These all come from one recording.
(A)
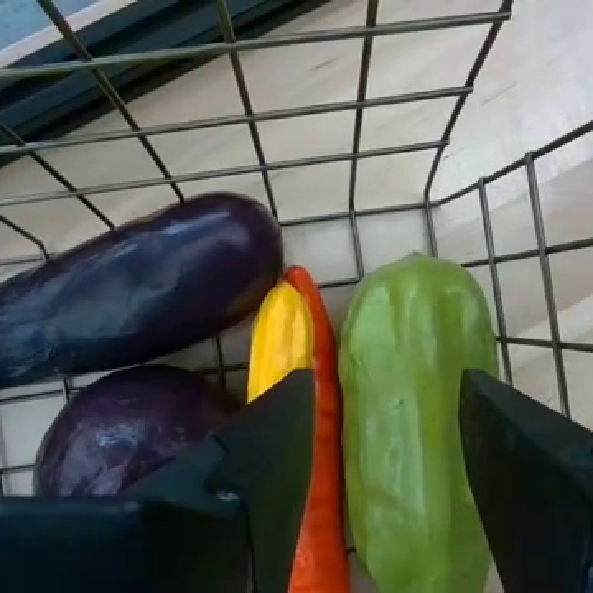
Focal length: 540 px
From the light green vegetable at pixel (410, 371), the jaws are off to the left as seen in the photo.
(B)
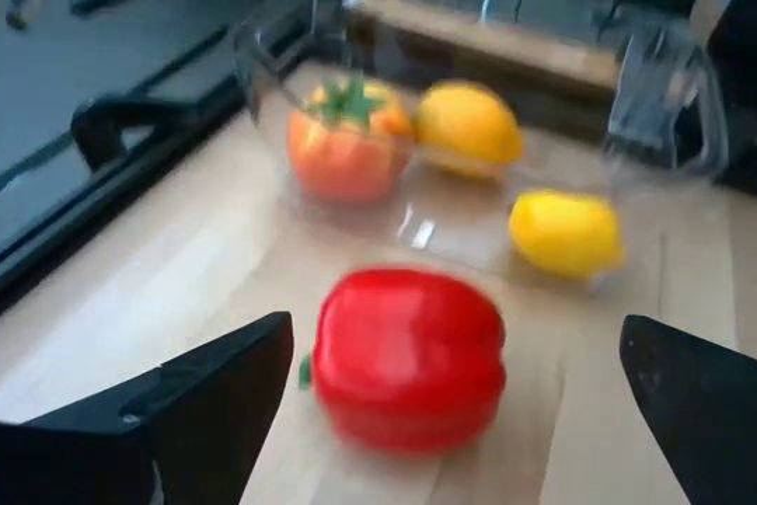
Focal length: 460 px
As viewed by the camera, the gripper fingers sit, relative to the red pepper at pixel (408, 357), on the right.
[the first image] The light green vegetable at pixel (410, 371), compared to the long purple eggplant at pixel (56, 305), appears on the right side in the image.
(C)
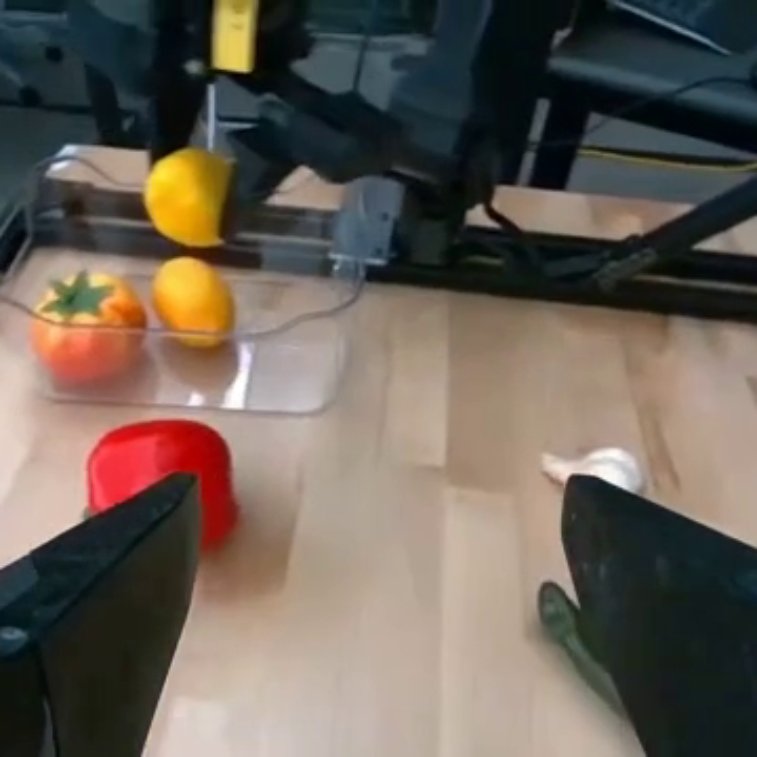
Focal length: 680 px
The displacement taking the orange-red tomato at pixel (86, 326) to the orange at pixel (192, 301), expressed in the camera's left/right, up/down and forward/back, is 5.7 cm to the right, 2.3 cm up and 5.4 cm forward.
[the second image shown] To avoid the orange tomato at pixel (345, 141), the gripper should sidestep right.
